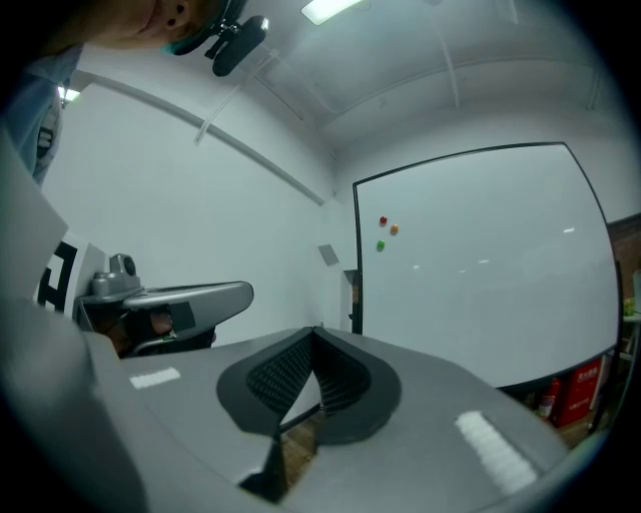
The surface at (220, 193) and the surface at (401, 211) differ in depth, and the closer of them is the surface at (401, 211).
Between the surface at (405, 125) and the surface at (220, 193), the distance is 199.7 cm.
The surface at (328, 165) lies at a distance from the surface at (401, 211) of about 152.0 cm.
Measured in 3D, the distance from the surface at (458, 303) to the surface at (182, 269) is 112.5 cm.
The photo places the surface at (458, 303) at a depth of 36.3 cm.
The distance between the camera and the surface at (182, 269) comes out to 58.7 cm.
